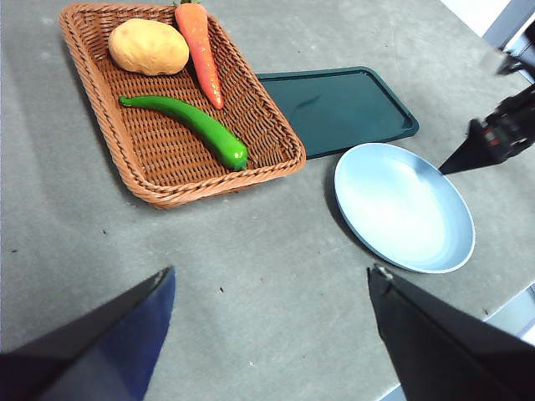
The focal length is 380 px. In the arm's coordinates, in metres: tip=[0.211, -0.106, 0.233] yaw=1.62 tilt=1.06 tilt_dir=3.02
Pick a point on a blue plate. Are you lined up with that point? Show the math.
Blue plate: at (402, 208)
Going straight down, the gripper lands: below the picture
Error right in the picture ≈ 0.249 m
Error up in the picture ≈ 0.250 m
Picture right, in the arm's axes = (cos(yaw), sin(yaw)) = (cos(1.62), sin(1.62)) = (-0.049, 0.999)
Picture up, in the arm's axes = (-sin(yaw), cos(yaw)) = (-0.999, -0.049)
Move = error right × picture right + error up × picture up = 0.249 × (-0.049, 0.999) + 0.250 × (-0.999, -0.049) = (-0.262, 0.237) m
New position = tip + move = (0.211, -0.106) + (-0.262, 0.237) = (-0.051, 0.131) m
Length of the move = √((-0.262)² + 0.237²) = 0.353 m
Lined up (within 0.02 m)? 0.353 ≥ 0.02, so no
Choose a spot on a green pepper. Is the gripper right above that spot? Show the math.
Green pepper: at (227, 148)
Going straight down, the gripper lands: below the picture
Error right in the picture ≈ 0.001 m
Error up in the picture ≈ 0.241 m
Picture right, in the arm's axes = (cos(yaw), sin(yaw)) = (cos(1.62), sin(1.62)) = (-0.049, 0.999)
Picture up, in the arm's axes = (-sin(yaw), cos(yaw)) = (-0.999, -0.049)
Move = error right × picture right + error up × picture up = 0.001 × (-0.049, 0.999) + 0.241 × (-0.999, -0.049) = (-0.241, -0.011) m
New position = tip + move = (0.211, -0.106) + (-0.241, -0.011) = (-0.030, -0.117) m
Length of the move = √((-0.241)² + (-0.011)²) = 0.241 m
Lined up (within 0.02 m)? 0.241 ≥ 0.02, so no
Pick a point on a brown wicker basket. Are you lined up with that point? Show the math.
Brown wicker basket: at (165, 166)
Going straight down, the gripper lands: below the picture
Error right in the picture ≈ -0.060 m
Error up in the picture ≈ 0.225 m
Picture right, in the arm's axes = (cos(yaw), sin(yaw)) = (cos(1.62), sin(1.62)) = (-0.049, 0.999)
Picture up, in the arm's axes = (-sin(yaw), cos(yaw)) = (-0.999, -0.049)
Move = error right × picture right + error up × picture up = -0.060 × (-0.049, 0.999) + 0.225 × (-0.999, -0.049) = (-0.222, -0.071) m
New position = tip + move = (0.211, -0.106) + (-0.222, -0.071) = (-0.011, -0.177) m
Length of the move = √((-0.222)² + (-0.071)²) = 0.233 m
Lined up (within 0.02 m)? 0.233 ≥ 0.02, so no
